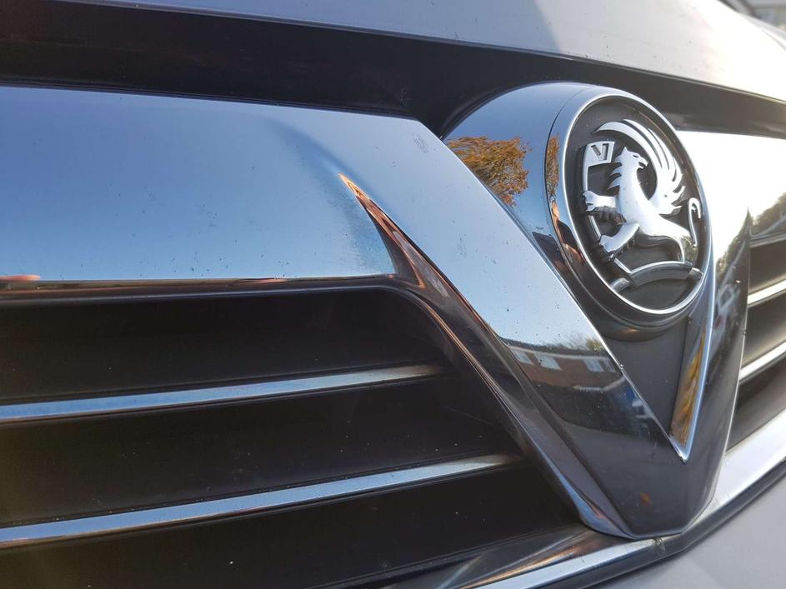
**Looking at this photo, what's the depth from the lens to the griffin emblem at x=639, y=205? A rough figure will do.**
50 cm

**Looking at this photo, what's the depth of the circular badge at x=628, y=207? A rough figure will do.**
50 cm

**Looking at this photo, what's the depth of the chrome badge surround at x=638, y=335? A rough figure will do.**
51 cm

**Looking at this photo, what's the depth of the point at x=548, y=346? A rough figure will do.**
47 cm

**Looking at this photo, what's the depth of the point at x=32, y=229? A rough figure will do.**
40 cm

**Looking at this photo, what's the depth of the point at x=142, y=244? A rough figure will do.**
41 cm

